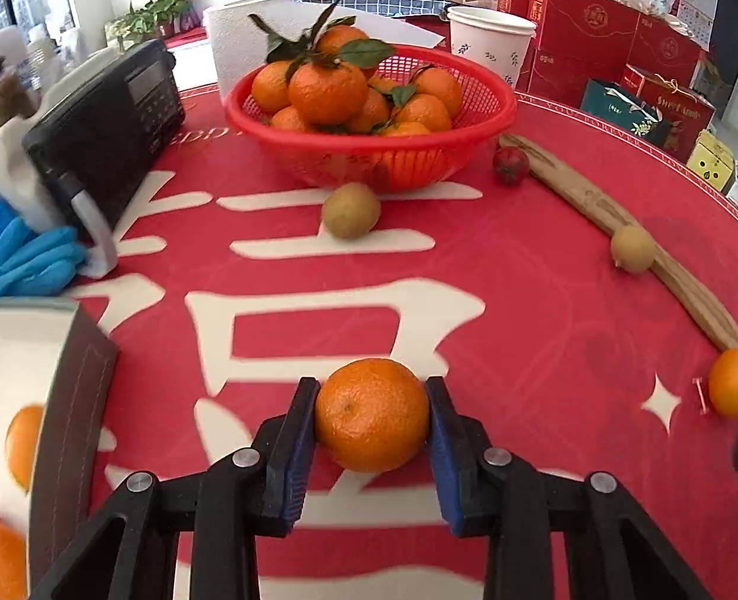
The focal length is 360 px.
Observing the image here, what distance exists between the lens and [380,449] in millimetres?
95

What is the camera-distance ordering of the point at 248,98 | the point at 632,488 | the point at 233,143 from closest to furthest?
1. the point at 632,488
2. the point at 248,98
3. the point at 233,143

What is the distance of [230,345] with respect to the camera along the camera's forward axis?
5.59 inches

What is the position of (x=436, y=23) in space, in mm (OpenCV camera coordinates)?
(254, -1037, 1054)

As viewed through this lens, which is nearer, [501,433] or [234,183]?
[501,433]

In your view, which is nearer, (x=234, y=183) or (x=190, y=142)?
(x=234, y=183)

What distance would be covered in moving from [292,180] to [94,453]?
0.180 meters

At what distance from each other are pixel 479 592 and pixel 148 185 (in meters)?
0.292

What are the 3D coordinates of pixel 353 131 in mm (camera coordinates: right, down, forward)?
(-9, -93, 186)

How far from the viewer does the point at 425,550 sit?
0.317 ft

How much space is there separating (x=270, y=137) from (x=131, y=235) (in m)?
0.114

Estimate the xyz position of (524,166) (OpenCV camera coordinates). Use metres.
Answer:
(0.092, -0.079, 0.191)

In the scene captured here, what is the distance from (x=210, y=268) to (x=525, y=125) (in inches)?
10.24

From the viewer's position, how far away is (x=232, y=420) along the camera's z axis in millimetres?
124

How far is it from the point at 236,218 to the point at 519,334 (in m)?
0.155

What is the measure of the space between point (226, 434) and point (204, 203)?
0.140 meters

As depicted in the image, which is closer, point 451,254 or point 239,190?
point 451,254

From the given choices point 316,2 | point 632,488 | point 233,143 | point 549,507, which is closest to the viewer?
point 549,507

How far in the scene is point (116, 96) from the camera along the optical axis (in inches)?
6.43

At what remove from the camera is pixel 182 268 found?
0.549 ft

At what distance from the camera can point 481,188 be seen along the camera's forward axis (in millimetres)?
200

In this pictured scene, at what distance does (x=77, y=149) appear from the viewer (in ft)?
0.456

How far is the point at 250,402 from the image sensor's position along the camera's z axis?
0.128 m
